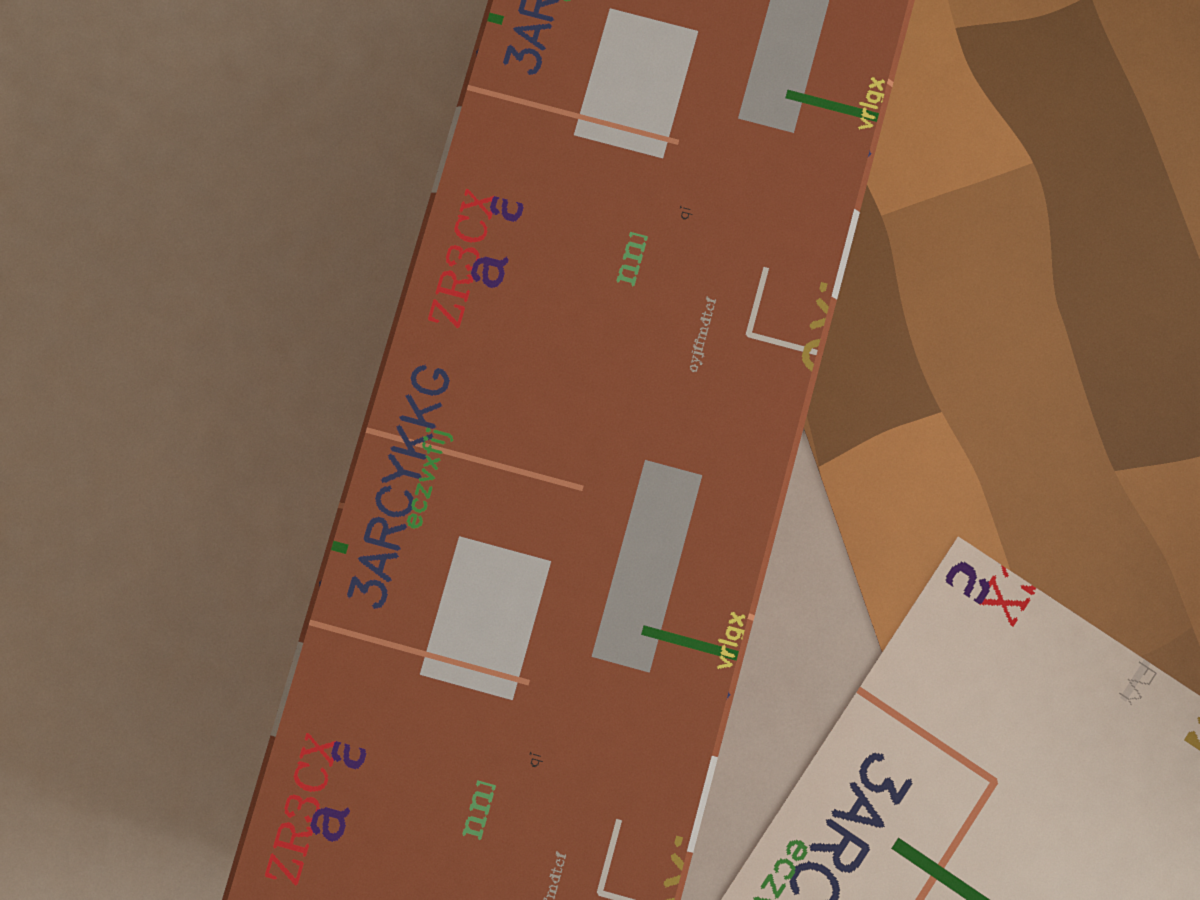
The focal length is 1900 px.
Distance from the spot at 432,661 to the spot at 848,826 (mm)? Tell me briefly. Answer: Approximately 176 mm.
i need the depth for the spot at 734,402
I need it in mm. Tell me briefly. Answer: I'd say 236 mm.
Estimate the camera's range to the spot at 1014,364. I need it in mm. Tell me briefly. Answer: Estimated at 399 mm.
